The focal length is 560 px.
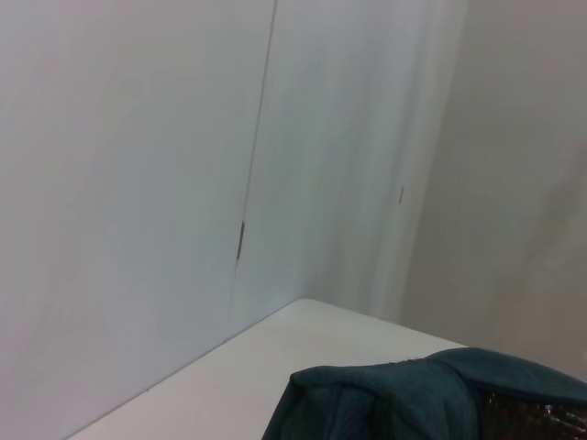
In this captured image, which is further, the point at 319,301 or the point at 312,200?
the point at 319,301

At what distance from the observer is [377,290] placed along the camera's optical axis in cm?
128.0

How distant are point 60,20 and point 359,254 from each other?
79.3 centimetres

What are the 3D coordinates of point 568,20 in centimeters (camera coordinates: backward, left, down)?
(-137.9, -68.7, -49.6)

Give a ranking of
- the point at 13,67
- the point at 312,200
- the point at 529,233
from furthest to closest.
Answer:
the point at 529,233 > the point at 312,200 > the point at 13,67

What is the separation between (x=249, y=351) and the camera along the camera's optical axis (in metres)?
0.621

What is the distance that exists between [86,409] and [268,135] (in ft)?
1.044

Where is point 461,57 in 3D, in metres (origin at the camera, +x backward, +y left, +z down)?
(-1.480, -0.458, -0.435)

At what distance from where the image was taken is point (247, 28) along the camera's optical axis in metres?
0.513

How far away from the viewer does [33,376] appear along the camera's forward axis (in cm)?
37.6

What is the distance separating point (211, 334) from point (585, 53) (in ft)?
4.075

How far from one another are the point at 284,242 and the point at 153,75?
34.3cm

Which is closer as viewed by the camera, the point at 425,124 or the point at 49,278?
the point at 49,278

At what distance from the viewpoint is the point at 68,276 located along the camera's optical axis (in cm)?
38.2

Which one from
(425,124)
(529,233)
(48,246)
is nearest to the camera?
(48,246)

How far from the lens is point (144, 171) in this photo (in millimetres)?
429

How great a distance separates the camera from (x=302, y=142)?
683mm

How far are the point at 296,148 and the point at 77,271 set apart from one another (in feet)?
1.140

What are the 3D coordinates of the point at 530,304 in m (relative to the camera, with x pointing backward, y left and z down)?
(-1.493, -0.643, 0.218)

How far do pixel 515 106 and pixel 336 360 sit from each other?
1.067 meters

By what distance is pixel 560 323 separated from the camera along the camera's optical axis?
1472mm

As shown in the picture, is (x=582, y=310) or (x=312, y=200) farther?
(x=582, y=310)

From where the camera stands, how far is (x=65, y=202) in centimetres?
36.4
